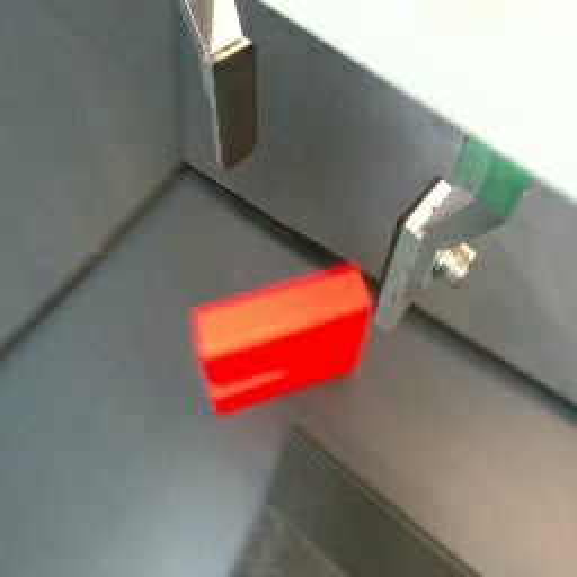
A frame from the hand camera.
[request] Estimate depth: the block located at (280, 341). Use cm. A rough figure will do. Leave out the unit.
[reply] 20
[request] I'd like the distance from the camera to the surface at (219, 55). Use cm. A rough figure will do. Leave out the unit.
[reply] 12
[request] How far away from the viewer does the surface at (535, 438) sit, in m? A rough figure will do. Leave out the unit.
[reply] 0.23
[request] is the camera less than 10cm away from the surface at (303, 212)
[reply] no
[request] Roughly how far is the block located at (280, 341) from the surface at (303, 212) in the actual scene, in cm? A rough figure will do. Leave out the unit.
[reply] 12
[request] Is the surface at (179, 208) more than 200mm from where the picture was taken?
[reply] yes
